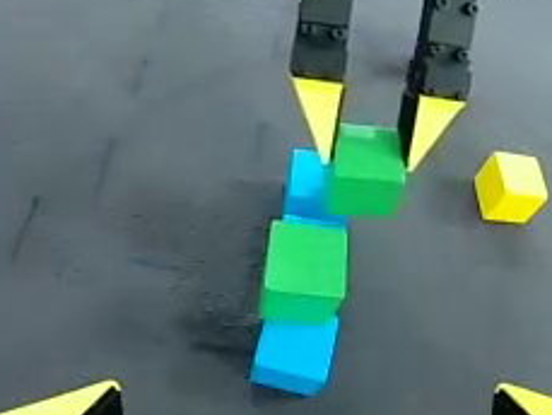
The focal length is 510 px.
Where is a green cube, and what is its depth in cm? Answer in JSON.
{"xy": [307, 254], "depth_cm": 19.4}
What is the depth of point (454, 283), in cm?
26.6
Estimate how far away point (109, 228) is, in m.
0.248
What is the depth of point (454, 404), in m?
0.229
